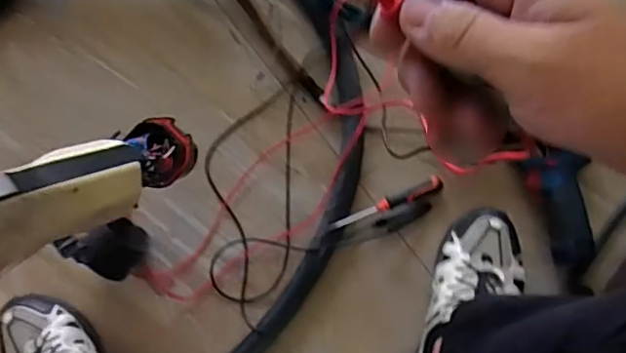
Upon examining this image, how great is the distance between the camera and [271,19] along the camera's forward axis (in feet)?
2.628

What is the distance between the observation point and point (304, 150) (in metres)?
0.787

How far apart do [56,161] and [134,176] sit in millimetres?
73

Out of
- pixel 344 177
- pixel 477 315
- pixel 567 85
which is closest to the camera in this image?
pixel 567 85

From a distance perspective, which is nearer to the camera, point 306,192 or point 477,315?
point 477,315

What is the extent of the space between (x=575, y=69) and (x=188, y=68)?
681 mm

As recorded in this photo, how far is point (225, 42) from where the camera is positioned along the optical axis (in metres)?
0.800

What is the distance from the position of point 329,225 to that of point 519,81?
55.6 centimetres

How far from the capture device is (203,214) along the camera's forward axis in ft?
2.494

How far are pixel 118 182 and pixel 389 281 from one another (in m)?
0.399

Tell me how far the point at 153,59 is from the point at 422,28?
65.0 cm

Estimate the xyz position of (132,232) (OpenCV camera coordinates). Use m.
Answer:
(-0.229, 0.071, 0.719)

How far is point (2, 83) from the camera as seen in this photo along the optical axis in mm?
798

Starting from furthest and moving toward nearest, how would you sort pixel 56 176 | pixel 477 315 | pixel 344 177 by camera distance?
pixel 344 177
pixel 477 315
pixel 56 176

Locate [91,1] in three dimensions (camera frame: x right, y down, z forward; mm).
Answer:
(-311, -245, 797)

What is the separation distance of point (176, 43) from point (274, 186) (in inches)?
9.72

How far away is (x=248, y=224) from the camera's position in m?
0.759

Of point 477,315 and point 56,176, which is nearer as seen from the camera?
point 56,176

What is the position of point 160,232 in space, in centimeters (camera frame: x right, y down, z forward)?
(-20.2, 7.4, 75.2)

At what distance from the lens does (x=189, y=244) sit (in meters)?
0.752

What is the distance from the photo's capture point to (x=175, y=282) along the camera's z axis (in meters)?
0.743

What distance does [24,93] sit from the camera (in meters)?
0.792

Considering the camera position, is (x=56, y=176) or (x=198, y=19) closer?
(x=56, y=176)
